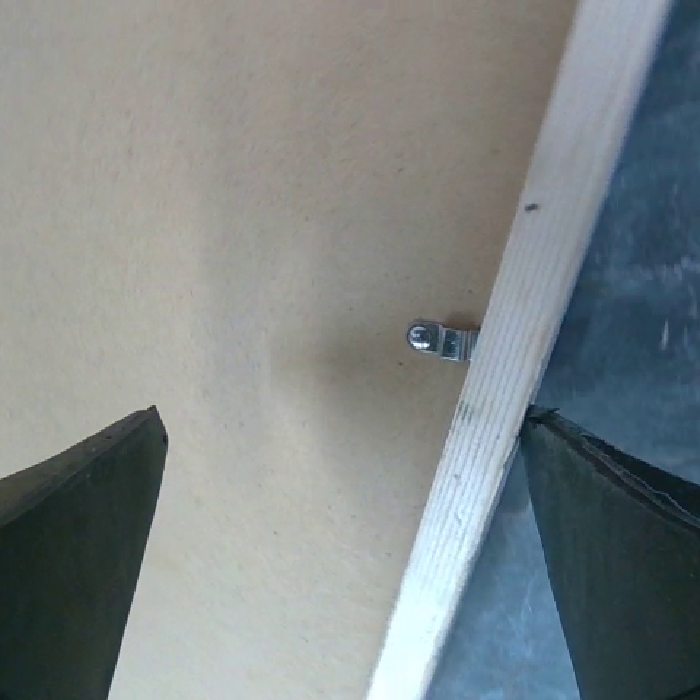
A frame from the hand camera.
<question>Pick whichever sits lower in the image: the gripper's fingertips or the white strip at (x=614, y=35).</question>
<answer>the gripper's fingertips</answer>
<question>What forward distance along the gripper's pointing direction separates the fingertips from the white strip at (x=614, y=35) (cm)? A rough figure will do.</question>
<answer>5 centimetres</answer>
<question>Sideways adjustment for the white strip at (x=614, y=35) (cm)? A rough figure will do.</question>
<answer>right: 6 centimetres</answer>
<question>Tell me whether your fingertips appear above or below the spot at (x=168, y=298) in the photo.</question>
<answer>below</answer>
